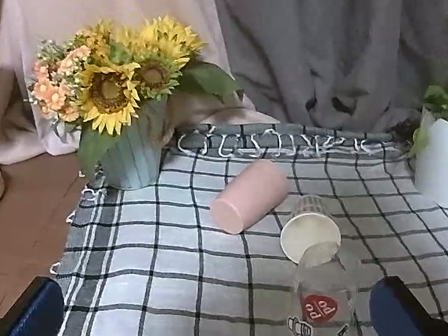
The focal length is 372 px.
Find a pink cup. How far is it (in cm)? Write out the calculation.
Pixel: (250, 205)
Endpoints: (216, 225), (281, 170)
Size in the image = √((281 - 216)² + (225 - 170)²) = 85 px
Actual size ≈ 12.4 cm
Depth = focal length × actual size / size in the image = 372 × 12.4 / 85 = 54.3 cm
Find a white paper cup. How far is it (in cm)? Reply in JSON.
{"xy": [310, 234], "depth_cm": 44.2}
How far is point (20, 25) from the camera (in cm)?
57.5
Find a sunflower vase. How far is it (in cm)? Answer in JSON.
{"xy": [131, 104], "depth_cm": 45.4}
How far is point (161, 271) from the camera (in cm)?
45.1
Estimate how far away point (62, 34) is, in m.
0.583
